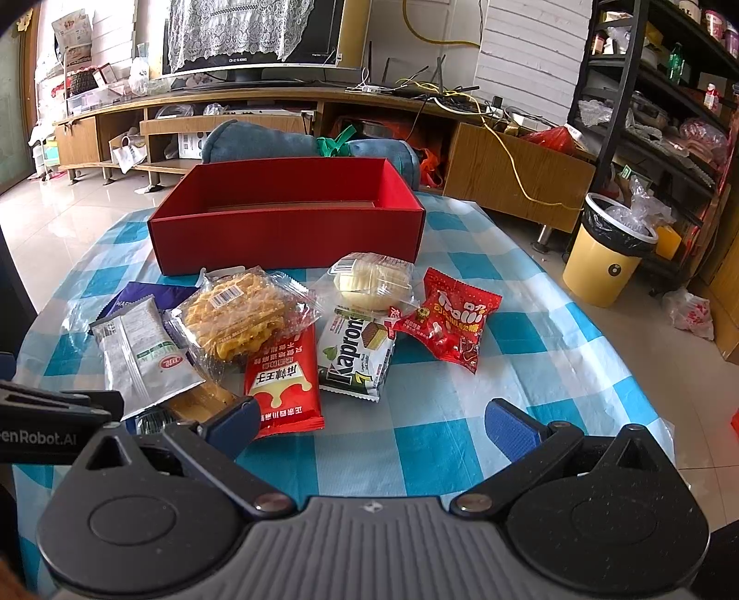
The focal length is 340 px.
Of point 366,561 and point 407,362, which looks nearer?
point 366,561

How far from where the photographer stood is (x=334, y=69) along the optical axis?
1104 mm

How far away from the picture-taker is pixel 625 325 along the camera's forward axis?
2.835ft

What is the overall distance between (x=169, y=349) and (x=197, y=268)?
0.463 feet

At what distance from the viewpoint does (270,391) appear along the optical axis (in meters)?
0.228

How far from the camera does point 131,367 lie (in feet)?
0.646

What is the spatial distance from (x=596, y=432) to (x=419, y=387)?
0.167 metres

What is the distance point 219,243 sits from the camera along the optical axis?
316mm

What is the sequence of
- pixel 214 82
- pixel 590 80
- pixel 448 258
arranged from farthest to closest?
pixel 214 82, pixel 590 80, pixel 448 258

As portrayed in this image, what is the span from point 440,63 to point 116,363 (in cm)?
125.9

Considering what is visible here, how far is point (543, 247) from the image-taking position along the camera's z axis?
108.6cm

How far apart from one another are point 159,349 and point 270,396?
0.299ft

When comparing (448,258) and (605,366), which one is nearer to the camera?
(605,366)

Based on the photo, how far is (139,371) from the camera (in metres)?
0.196

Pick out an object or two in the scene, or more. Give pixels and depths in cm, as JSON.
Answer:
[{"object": "candy bag", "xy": [448, 318], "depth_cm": 29.3}, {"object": "yellow bin", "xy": [605, 258], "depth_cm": 79.5}, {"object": "red box", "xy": [287, 240], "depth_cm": 33.1}, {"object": "red sachet", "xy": [282, 383], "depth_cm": 23.1}]

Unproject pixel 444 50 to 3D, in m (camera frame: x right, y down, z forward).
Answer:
(0.266, -1.001, 0.962)

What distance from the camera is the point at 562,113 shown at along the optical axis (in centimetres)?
99.2

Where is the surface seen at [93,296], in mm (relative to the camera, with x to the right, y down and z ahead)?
(-321, -28, 299)
